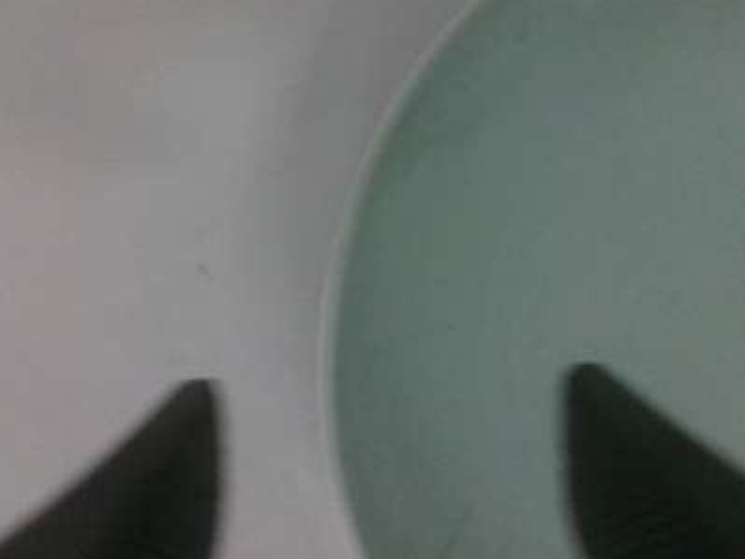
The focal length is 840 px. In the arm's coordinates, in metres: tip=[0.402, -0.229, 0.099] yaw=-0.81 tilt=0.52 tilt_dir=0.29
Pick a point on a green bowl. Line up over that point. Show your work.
Green bowl: pixel (654, 167)
Where the gripper would land: (327, 385)
Gap right in the picture ≈ 0.076 m
Gap up in the picture ≈ 0.045 m
Picture right, in the arm's axes = (cos(yaw), sin(yaw)) = (cos(-0.81), sin(-0.81)) = (0.689, -0.724)
Picture up, in the arm's axes = (-sin(yaw), cos(yaw)) = (0.724, 0.689)
Move = gap right × picture right + gap up × picture up = 0.076 × (0.689, -0.724) + 0.045 × (0.724, 0.689) = (0.085, -0.024) m
New position = tip + move = (0.402, -0.229) + (0.085, -0.024) = (0.487, -0.253) m
Length of the move = √(0.085² + (-0.024)²) = 0.088 m
Lined up already (within 0.02 m)? 0.088 ≥ 0.02, so no
